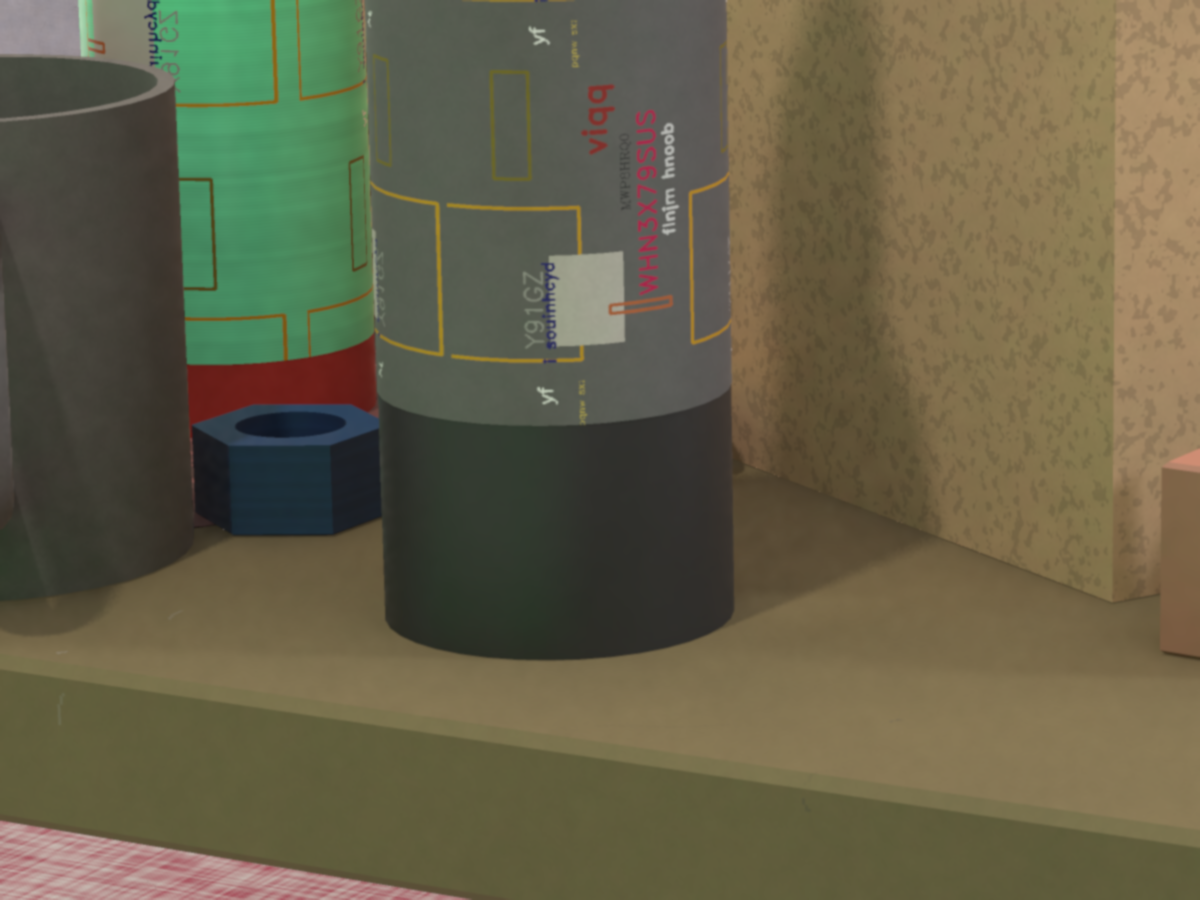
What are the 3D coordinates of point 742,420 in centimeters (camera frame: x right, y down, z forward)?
(2.7, -0.6, 90.7)

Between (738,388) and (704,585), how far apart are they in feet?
0.393

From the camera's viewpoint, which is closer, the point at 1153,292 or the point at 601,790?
the point at 601,790

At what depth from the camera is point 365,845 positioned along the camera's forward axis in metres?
0.762

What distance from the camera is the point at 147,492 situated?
0.836m

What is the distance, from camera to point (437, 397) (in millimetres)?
778

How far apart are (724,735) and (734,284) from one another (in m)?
0.180

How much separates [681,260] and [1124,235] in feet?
0.254

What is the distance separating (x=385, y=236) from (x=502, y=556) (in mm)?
56

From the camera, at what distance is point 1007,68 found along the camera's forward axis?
0.813 m

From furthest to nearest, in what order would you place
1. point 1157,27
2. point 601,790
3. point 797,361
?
point 797,361 → point 1157,27 → point 601,790

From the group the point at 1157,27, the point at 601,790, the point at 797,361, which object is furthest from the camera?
the point at 797,361

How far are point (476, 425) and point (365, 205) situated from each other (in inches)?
7.12

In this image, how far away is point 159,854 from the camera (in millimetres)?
2917

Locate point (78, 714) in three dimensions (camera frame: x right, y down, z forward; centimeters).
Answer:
(-8.7, 4.4, 78.5)

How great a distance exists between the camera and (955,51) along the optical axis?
826 mm

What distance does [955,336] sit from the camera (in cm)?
83.9

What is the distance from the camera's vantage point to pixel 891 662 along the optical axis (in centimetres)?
77.7

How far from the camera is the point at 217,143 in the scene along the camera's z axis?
922 millimetres

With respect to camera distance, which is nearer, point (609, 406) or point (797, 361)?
point (609, 406)

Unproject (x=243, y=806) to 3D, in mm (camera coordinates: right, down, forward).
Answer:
(-58, 58, 772)

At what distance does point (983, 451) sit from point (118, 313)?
0.154m

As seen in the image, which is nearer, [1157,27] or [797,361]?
[1157,27]
